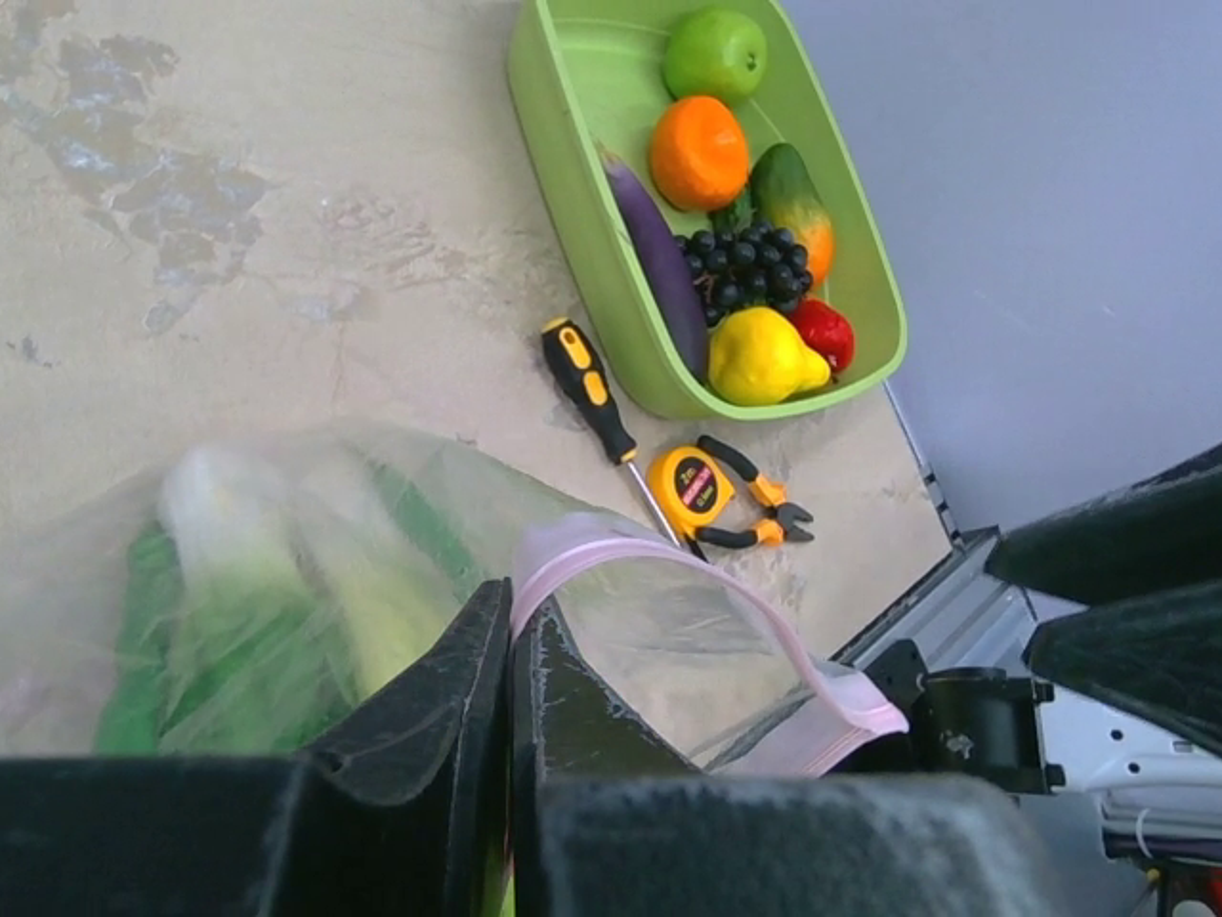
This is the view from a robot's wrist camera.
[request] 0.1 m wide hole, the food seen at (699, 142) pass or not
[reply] Yes
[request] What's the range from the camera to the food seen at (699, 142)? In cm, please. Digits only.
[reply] 60.6
